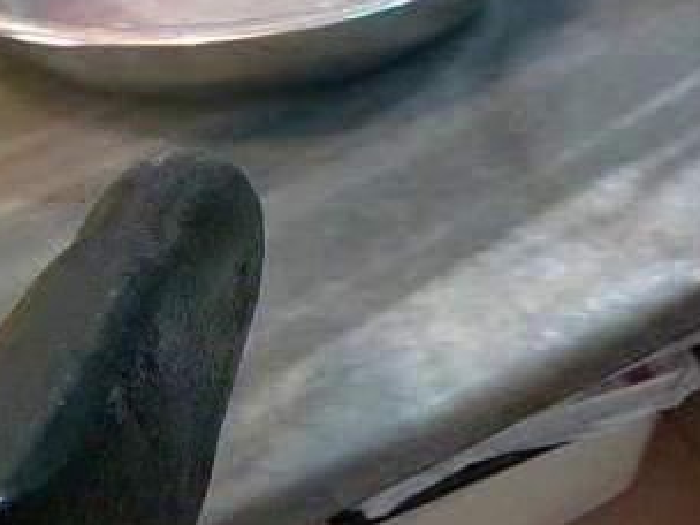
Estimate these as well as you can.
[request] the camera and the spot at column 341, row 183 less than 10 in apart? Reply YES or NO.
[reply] YES
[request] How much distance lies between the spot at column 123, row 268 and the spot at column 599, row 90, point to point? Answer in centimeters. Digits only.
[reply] 13.2
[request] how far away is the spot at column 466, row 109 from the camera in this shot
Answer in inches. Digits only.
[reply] 7.3
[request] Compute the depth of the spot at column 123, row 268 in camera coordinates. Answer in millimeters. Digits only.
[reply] 77
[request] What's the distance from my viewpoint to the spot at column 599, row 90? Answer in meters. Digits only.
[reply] 0.185
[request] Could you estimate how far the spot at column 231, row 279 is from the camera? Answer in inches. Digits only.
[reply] 3.8
